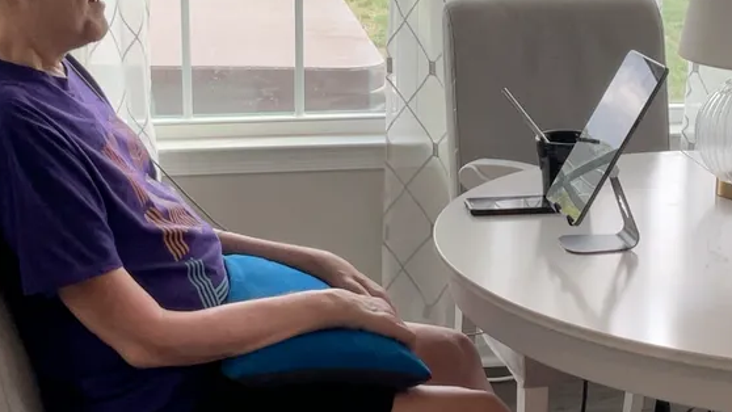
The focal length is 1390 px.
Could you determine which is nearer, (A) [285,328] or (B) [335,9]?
(A) [285,328]

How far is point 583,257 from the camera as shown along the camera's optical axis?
77.6 inches

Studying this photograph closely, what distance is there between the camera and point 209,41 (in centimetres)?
337

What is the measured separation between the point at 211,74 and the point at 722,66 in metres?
1.55

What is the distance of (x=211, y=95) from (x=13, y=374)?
67.2 inches

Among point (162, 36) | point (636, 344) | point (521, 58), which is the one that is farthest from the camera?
point (162, 36)

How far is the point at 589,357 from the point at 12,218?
73cm

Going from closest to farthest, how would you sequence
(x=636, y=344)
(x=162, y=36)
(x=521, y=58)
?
(x=636, y=344)
(x=521, y=58)
(x=162, y=36)

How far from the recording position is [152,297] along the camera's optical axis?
184 centimetres

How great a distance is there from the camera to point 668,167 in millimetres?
2446

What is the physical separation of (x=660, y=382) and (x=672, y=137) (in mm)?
1835

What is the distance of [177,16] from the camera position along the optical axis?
10.9ft

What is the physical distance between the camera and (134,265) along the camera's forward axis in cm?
183

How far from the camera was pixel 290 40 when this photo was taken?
3401 mm

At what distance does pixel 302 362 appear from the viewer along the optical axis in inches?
71.4

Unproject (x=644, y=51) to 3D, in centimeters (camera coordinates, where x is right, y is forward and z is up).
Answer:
(57, 283, 32)

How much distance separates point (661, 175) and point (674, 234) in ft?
1.10

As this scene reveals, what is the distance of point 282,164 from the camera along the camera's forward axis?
3.33m

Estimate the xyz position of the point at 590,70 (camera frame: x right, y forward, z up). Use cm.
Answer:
(46, 281, 28)

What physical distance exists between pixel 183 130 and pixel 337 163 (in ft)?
1.26

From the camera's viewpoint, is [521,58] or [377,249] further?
[377,249]

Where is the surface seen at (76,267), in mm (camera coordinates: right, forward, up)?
(-346, 1676, -73)

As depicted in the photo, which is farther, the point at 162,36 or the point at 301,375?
the point at 162,36
